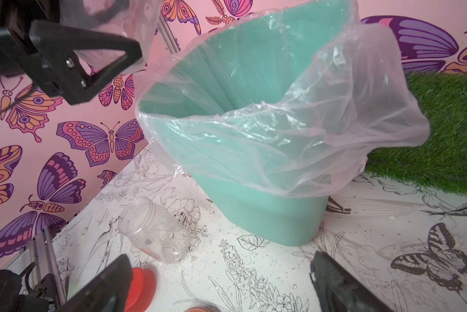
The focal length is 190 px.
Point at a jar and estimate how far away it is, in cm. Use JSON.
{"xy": [155, 232], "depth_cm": 30.1}
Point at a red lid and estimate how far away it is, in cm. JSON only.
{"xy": [142, 290], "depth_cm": 32.4}
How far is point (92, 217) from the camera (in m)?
0.552
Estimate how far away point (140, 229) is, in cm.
28.3
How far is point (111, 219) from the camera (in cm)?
51.5
